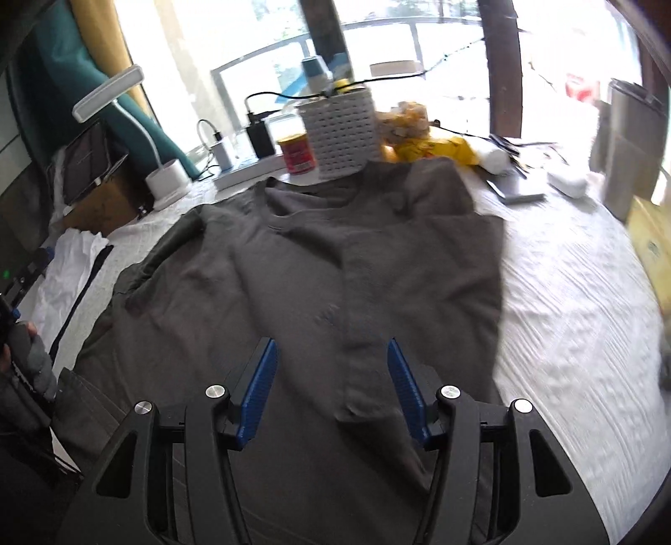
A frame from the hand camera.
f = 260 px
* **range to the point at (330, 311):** 19.0 centimeters
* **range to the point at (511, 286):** 16.2 centimeters
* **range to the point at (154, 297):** 26.0 centimeters
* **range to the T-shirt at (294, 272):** 22.7 centimeters
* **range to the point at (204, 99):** 150.5 centimeters
